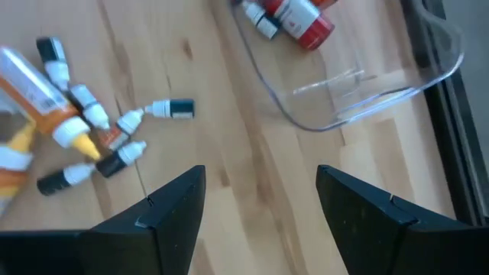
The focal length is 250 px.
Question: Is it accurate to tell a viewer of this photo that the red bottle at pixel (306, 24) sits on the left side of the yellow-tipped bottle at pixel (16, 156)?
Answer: no

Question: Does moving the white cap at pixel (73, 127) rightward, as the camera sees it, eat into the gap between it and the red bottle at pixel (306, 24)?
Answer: yes

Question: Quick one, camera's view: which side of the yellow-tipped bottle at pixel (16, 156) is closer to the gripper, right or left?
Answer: right

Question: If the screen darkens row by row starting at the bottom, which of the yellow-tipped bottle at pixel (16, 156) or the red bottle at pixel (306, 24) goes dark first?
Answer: the yellow-tipped bottle

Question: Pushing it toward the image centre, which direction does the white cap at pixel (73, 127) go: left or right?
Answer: right

